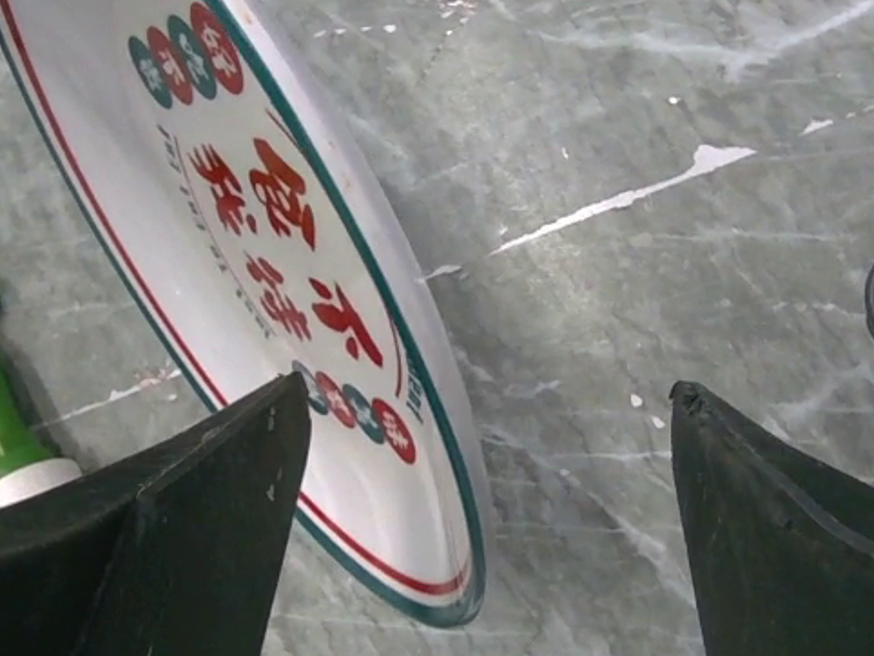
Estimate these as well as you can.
Input: Determine how far the end effector tips are from the white plate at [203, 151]. No need to be exact. Don't use digits.
Output: Four inches.
